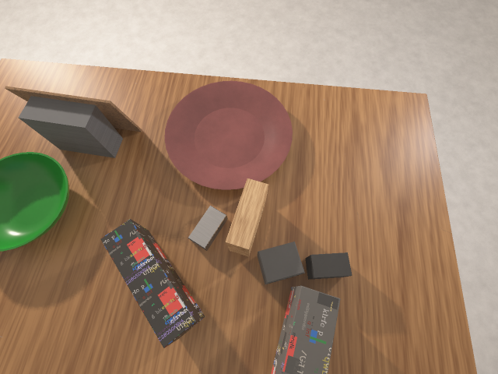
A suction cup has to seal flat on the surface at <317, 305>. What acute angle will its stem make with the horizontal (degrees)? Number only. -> 90
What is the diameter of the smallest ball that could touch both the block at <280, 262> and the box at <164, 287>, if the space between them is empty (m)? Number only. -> 0.093
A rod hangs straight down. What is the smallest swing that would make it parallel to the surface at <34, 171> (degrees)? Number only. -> 49
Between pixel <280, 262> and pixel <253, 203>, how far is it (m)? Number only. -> 0.087
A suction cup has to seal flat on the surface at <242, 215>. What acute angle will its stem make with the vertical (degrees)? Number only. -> 0
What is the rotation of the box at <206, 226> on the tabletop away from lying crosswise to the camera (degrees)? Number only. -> 59
